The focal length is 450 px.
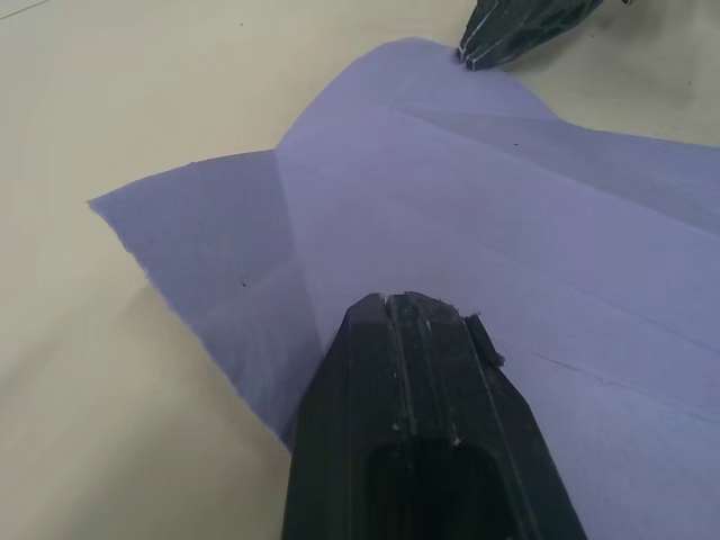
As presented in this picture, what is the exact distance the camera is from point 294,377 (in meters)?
0.082

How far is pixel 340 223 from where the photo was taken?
0.358 ft

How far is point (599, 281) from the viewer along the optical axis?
10.1 cm

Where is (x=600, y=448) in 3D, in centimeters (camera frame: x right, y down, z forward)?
(4.4, 3.3, 8.0)

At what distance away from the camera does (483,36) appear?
13.7 centimetres

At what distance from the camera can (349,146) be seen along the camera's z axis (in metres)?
0.123

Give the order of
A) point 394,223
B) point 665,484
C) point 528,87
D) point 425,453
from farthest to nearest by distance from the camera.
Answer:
point 528,87 → point 394,223 → point 665,484 → point 425,453

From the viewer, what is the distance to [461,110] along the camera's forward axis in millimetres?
134

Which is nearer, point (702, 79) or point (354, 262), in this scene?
point (354, 262)

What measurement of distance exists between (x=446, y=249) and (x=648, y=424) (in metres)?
0.054

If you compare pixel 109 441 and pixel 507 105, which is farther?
pixel 507 105

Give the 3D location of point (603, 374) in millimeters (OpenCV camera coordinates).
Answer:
(49, 21, 89)

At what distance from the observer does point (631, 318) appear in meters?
0.096

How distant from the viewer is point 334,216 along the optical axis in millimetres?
110

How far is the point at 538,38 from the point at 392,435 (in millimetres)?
136

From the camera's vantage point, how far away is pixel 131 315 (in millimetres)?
103

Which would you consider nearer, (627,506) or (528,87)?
(627,506)

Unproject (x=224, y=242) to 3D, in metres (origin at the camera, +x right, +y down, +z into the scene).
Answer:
(-0.030, -0.006, 0.098)

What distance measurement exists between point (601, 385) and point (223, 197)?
9.3 cm

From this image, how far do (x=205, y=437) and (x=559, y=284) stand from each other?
0.083 metres

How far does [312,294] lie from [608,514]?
0.067 metres

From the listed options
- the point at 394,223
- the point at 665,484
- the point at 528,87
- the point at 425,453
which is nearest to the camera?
the point at 425,453

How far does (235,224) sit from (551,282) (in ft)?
0.242
